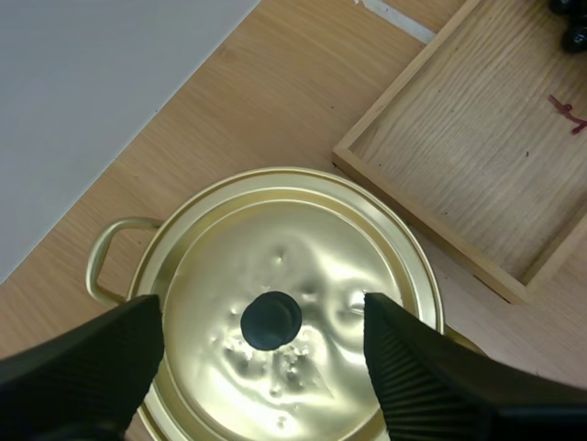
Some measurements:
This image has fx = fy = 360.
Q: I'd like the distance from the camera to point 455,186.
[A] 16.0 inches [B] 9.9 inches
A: [B]
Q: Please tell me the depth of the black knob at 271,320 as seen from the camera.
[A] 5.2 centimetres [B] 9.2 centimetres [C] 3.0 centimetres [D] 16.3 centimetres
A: [D]
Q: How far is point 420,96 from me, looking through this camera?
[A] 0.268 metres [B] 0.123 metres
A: [A]
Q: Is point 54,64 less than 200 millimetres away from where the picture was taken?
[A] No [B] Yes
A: [A]
